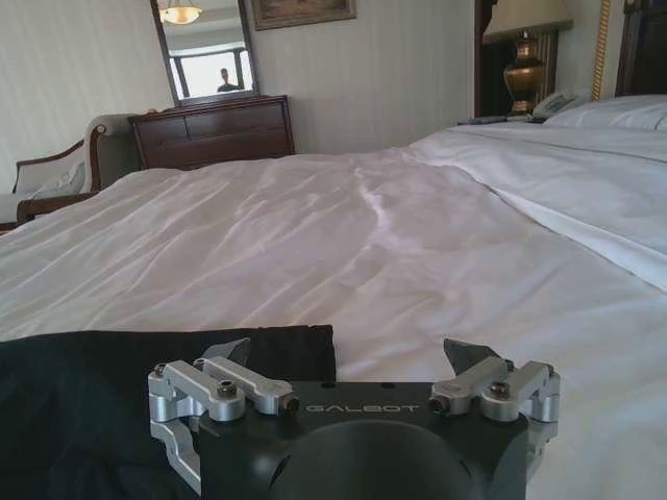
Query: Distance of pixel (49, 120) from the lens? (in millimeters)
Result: 3331mm
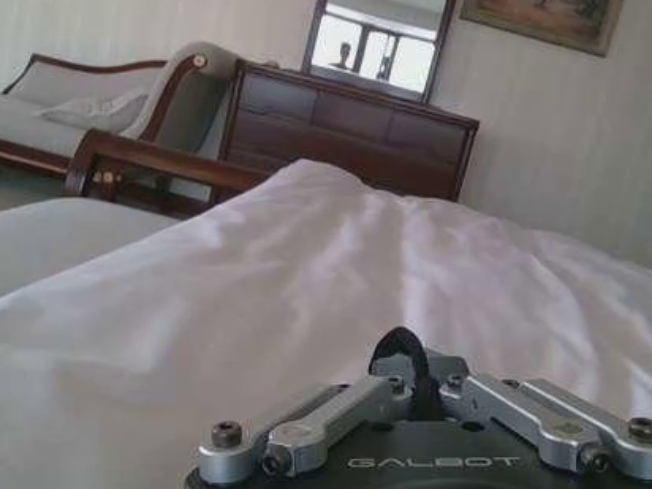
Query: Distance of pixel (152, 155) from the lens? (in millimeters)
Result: 1501mm
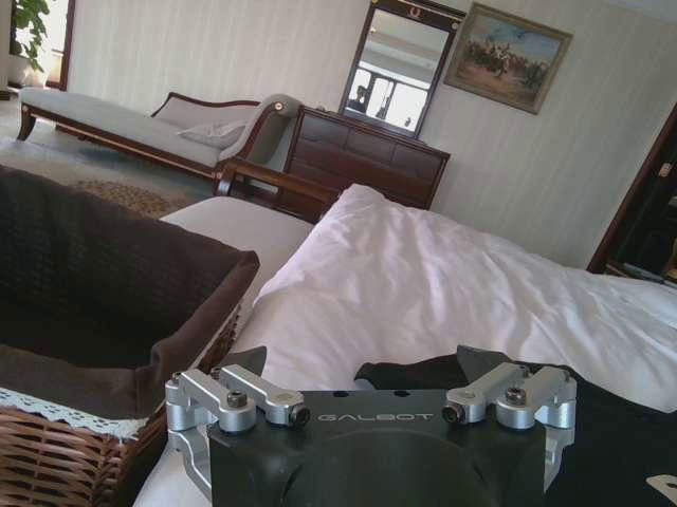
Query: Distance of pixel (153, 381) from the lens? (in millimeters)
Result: 295mm
